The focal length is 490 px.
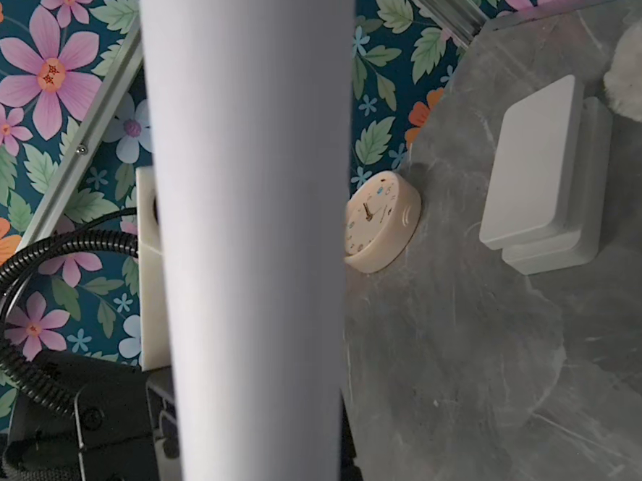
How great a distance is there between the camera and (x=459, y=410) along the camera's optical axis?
434 millimetres

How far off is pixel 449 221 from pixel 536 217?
17.4 centimetres

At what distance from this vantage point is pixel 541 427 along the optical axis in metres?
0.37

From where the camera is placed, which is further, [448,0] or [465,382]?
[448,0]

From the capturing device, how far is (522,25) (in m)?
0.66

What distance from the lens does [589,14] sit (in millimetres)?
569

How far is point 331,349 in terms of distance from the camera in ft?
0.16

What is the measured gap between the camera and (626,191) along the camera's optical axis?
0.42 metres

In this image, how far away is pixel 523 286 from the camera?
0.45 m

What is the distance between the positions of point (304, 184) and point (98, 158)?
68.0cm

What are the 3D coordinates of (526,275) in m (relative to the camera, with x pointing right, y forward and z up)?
(0.174, 0.456, -0.030)

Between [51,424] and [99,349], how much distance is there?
534mm

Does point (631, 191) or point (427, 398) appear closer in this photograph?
point (631, 191)

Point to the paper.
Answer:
[252,229]

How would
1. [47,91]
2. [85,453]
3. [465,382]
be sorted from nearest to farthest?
[85,453] < [465,382] < [47,91]

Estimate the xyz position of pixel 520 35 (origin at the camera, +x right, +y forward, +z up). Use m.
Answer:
(0.233, 0.652, 0.229)

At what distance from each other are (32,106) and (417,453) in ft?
1.96

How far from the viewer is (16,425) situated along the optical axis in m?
0.22
